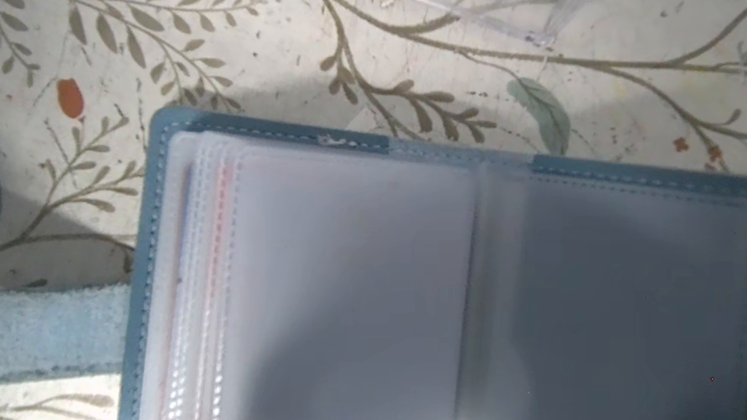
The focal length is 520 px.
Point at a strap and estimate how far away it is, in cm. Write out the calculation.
Pixel: (28, 338)
Edge pixels: (13, 292), (22, 381)
Size in the image = sqrt((22 - 13)^2 + (381 - 292)^2) = 89 px
True size ≈ 1.9 cm
Depth = focal length * true size / size in the image = 520 * 1.9 / 89 = 11.1 cm
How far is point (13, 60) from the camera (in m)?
0.132
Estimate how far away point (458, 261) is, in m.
0.119
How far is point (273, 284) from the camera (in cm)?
10.8
